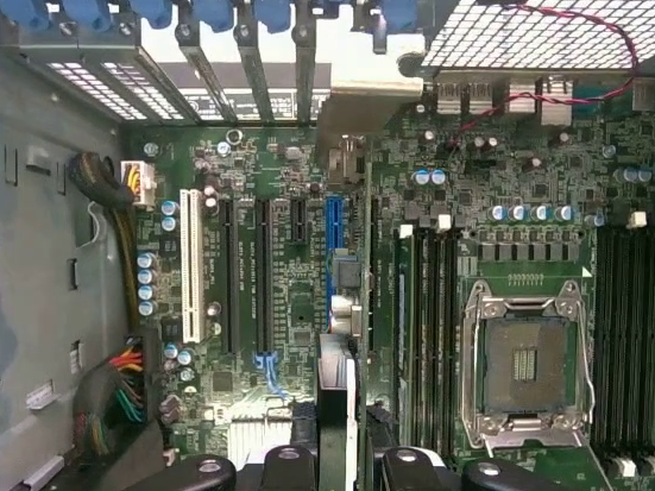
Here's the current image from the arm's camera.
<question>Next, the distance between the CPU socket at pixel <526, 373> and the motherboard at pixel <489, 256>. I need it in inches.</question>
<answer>It comes to 3.0 inches.</answer>
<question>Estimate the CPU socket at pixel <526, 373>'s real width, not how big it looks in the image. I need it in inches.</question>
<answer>I'd estimate 3.1 inches.</answer>
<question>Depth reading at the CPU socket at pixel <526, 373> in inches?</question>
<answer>Roughly 11.2 inches from the viewpoint.</answer>
